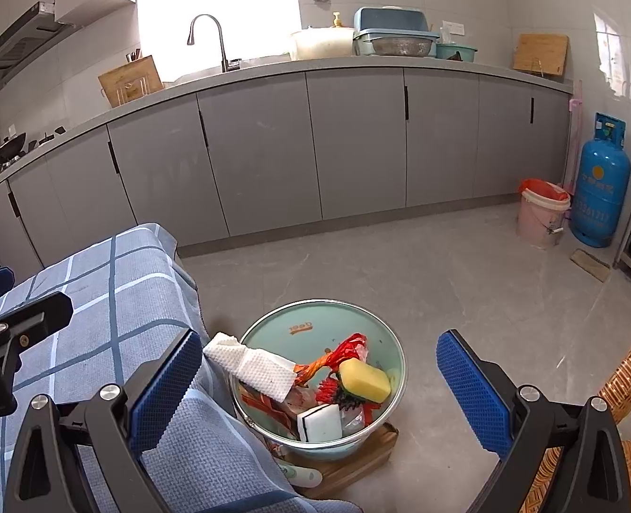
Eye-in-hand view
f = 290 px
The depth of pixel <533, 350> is 673 millimeters.
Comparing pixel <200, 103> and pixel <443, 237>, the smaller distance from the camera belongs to pixel <200, 103>.
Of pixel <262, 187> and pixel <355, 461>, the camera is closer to pixel <355, 461>.
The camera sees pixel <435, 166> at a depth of 1231 millimeters.
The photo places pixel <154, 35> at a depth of 1108 millimeters.
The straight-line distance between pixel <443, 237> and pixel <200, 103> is 1163 millimeters.
